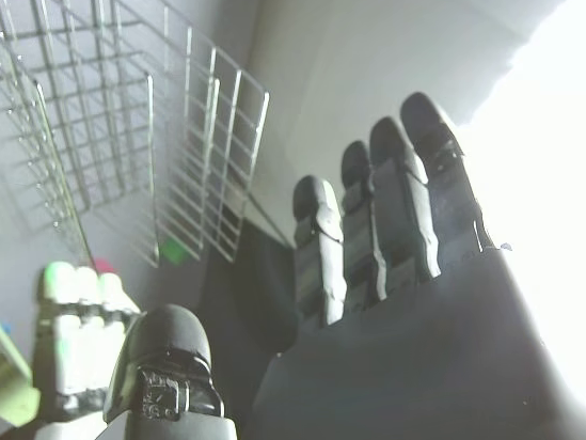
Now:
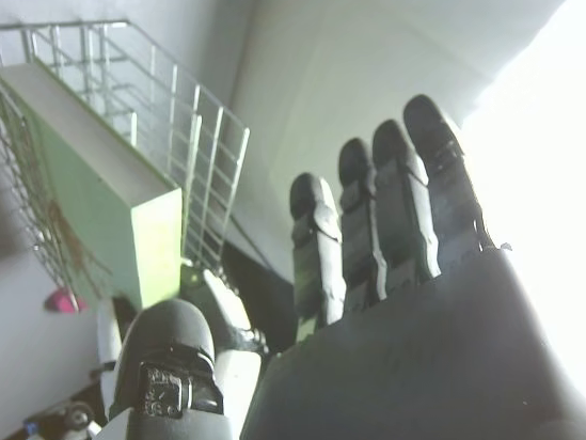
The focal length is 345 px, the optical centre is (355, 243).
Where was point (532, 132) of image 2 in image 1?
[569, 99]
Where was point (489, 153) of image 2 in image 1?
[521, 121]
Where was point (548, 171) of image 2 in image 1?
[584, 141]
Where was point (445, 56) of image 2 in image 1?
[477, 14]
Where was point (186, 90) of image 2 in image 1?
[201, 53]
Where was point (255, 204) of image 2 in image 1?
[272, 180]
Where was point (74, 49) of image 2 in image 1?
[84, 12]
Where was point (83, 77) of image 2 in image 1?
[95, 43]
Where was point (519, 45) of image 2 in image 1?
[559, 1]
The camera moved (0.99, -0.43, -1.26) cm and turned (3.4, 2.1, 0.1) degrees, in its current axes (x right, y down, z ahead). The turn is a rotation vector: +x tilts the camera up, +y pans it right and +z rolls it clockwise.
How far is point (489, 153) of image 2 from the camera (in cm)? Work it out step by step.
In image 1: (521, 121)
Lens distortion: small
Without the rotation = (521, 121) rotated by (-3.4, -2.1, -0.1) degrees = (503, 145)
Shift in x = 503 - 489 = 14 px
Pixels from centre = 503 - 355 = 148 px
Depth = (focal length × move right - pixels from centre × move ahead) / shift = (345 × 0.99 - 148 × (-1.26)) / 14 = (341.55 - (-186.48)) / 14 = 528.03 / 14 = 37.7 cm
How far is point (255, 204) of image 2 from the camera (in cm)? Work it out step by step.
In image 1: (272, 180)
Lens distortion: small
Without the rotation = (272, 180) rotated by (-3.4, -2.1, -0.1) degrees = (259, 201)
Shift in x = 259 - 255 = 4 px, too small to triangulate
Depth by eye ≈ 51.6 cm
